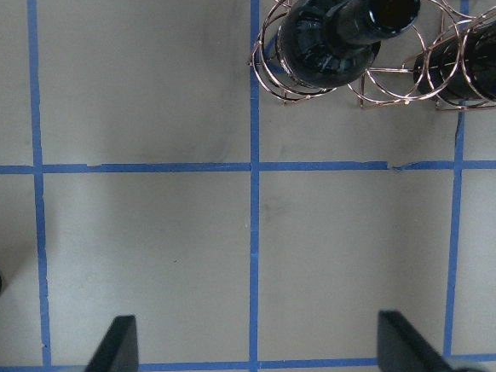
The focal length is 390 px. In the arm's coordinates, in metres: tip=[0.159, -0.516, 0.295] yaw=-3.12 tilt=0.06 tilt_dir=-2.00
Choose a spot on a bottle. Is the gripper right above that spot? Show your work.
Bottle: at (330, 35)
Spot straight below the gripper: (230, 215)
Gap right in the image ≈ 0.058 m
Gap up in the image ≈ 0.142 m
Image right, in the arm's axes = (cos(yaw), sin(yaw)) = (cos(-3.12), sin(-3.12)) = (-1.000, -0.022)
Image up, in the arm's axes = (-sin(yaw), cos(yaw)) = (0.022, -1.000)
Move = gap right × image right + gap up × image up = 0.058 × (-1.000, -0.022) + 0.142 × (0.022, -1.000) = (-0.055, -0.143) m
New position = tip + move = (0.159, -0.516) + (-0.055, -0.143) = (0.104, -0.659) m
Length of the move = √((-0.055)² + (-0.143)²) = 0.153 m
Lined up (within 0.02 m)? 0.153 ≥ 0.02, so no
